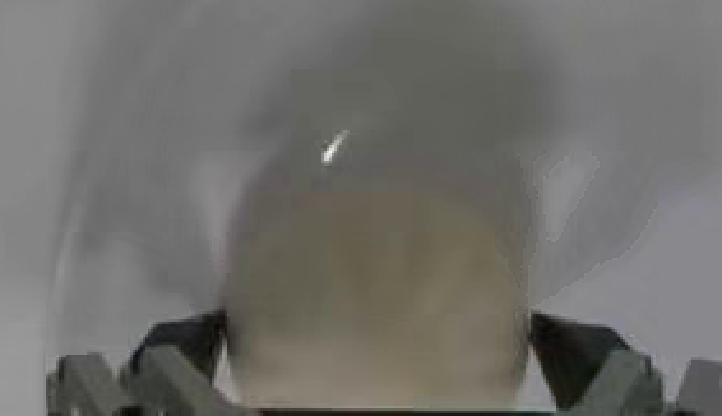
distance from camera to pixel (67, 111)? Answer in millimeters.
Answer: About 233 millimeters from the camera.
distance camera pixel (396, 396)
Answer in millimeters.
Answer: Its depth is about 230 millimeters.
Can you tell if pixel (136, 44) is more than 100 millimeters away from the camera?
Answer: yes
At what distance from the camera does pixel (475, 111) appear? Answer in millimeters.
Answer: 239 millimeters.
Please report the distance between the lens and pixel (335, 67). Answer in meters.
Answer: Roughly 0.229 meters from the viewpoint.
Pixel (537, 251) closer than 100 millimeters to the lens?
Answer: no
